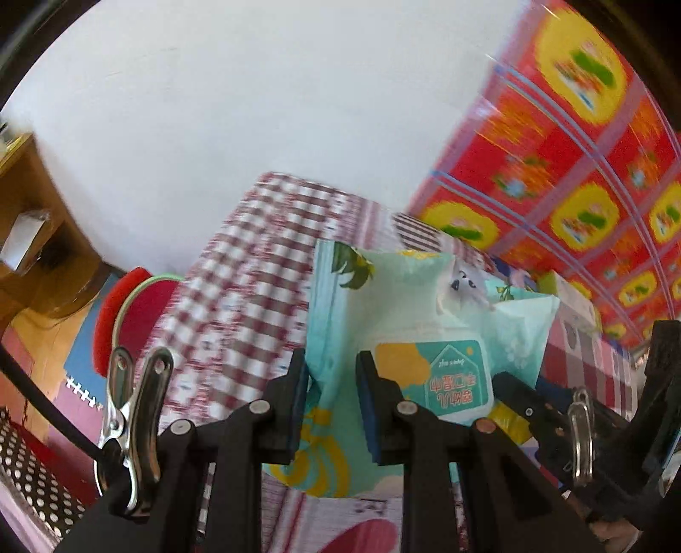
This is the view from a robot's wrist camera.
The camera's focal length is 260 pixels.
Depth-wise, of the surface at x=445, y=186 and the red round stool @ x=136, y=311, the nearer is the surface at x=445, y=186.
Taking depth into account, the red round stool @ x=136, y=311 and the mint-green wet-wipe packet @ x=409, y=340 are 59.0 centimetres apart.
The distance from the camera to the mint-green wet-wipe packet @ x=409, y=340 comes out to 15.1 centimetres.
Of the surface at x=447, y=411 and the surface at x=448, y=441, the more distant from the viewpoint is the surface at x=447, y=411.
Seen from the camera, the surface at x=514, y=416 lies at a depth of 13.4 centimetres.
